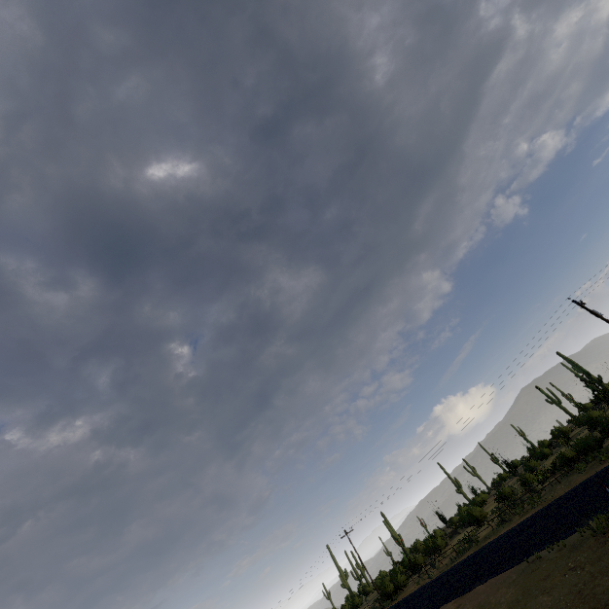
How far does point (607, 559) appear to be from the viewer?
33.8 ft

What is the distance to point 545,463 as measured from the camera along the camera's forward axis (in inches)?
1617

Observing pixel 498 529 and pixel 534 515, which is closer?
pixel 534 515

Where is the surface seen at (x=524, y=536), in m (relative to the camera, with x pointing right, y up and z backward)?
(13.18, -13.94, -18.69)

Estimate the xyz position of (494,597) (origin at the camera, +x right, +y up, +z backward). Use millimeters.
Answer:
(8639, -13377, -14173)

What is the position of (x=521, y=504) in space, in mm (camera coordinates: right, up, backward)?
(18255, -16862, -26245)

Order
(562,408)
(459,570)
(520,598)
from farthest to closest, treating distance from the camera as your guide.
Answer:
(562,408) > (459,570) > (520,598)

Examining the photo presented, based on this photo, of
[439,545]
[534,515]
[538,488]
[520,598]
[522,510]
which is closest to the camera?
[520,598]

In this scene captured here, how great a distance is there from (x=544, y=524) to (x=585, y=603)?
35.8 feet

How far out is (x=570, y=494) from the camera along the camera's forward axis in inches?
769

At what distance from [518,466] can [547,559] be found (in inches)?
2504

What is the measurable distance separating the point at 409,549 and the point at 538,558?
82.1 metres

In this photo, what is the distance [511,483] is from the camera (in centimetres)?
5162

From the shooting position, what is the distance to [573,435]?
148 ft

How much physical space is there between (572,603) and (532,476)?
28.1 m

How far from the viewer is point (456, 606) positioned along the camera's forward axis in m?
16.9

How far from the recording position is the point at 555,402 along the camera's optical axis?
53025 millimetres

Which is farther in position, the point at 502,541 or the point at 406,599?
the point at 406,599

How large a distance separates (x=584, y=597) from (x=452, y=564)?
937 inches

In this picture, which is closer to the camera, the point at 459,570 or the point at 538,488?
the point at 459,570

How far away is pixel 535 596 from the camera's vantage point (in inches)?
457

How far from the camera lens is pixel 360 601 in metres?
53.4

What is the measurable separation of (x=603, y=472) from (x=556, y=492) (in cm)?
567
